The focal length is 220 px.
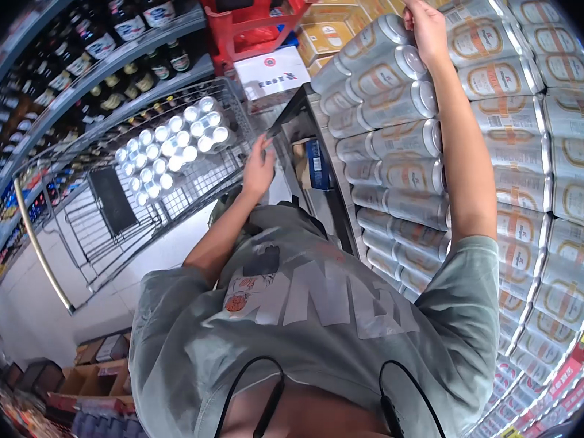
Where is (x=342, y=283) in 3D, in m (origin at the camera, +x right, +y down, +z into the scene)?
(0.062, 0.077, 0.259)

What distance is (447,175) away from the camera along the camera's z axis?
27.2 cm

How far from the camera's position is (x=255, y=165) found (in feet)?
1.595

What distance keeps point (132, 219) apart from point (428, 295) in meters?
0.934

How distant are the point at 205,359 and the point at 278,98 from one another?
4.018ft

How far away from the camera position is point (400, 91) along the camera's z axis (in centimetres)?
28.6

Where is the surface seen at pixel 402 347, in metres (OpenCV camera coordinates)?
(0.111, 0.127, 0.176)

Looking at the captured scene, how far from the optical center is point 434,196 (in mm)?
324

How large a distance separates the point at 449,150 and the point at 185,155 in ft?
2.554

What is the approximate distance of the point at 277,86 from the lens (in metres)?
0.963

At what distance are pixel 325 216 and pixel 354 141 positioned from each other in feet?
1.793

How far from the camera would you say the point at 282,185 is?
1416mm

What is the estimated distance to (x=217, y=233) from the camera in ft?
1.440

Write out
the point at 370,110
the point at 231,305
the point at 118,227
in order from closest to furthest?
1. the point at 231,305
2. the point at 370,110
3. the point at 118,227

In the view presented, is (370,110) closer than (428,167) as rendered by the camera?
No

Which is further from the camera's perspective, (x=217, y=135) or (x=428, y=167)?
(x=217, y=135)

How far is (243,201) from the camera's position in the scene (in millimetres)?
488

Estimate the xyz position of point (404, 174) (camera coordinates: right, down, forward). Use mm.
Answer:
(205, -82, 366)

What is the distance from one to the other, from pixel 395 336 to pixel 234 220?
0.384 m

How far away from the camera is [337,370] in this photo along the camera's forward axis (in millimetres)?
164

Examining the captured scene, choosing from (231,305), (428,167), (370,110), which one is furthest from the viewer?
(370,110)

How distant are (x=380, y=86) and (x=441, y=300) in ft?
1.144
